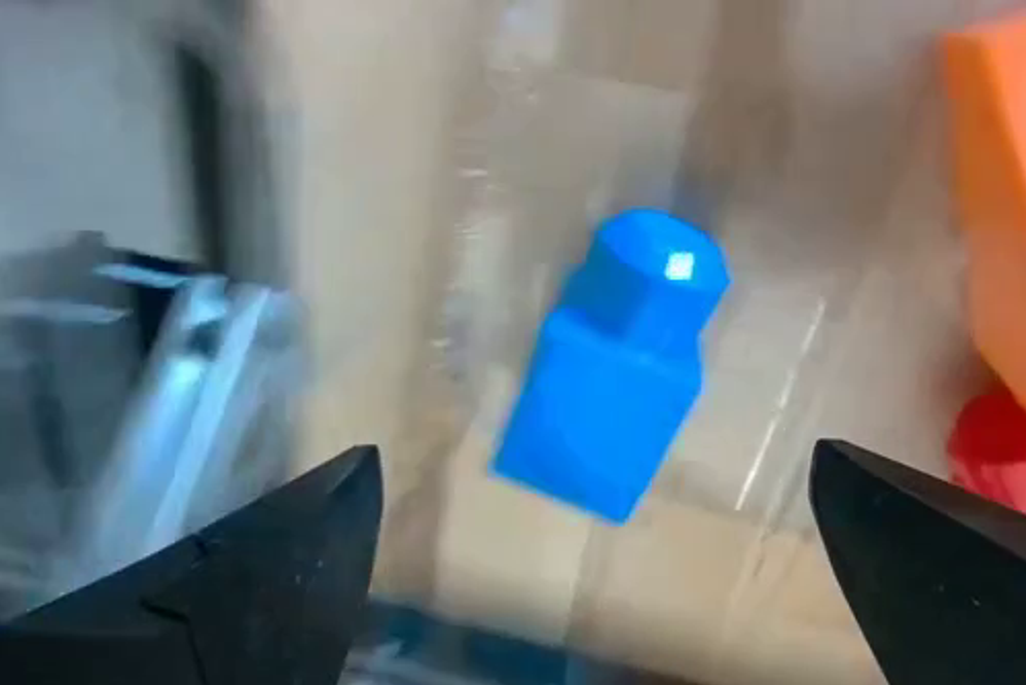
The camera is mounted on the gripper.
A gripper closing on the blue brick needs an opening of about three centimetres.
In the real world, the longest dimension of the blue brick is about six centimetres.
